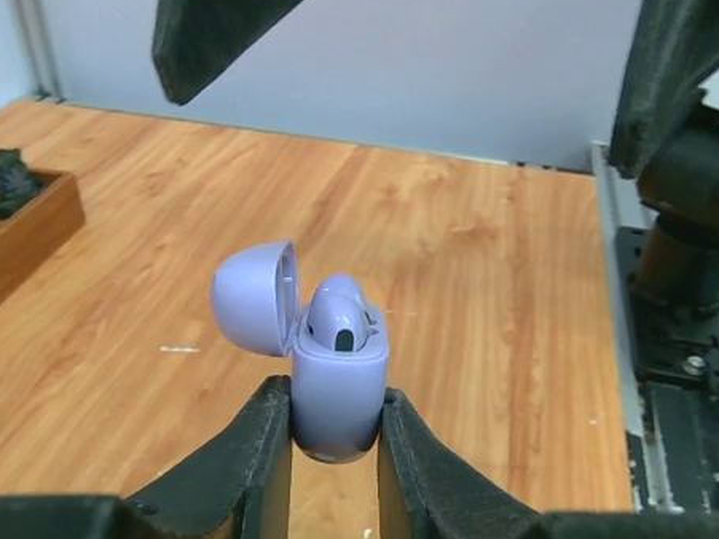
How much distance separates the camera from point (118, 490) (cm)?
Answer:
Around 32.5 centimeters.
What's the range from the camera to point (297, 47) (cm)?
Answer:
Point (297, 47) sits about 77.5 centimeters away.
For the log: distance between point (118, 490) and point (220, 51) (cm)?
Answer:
Close to 26.6 centimeters.
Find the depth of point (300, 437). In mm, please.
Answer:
Looks like 127 millimeters.
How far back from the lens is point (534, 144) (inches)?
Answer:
30.5 inches, roughly.
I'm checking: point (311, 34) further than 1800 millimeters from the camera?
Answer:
no
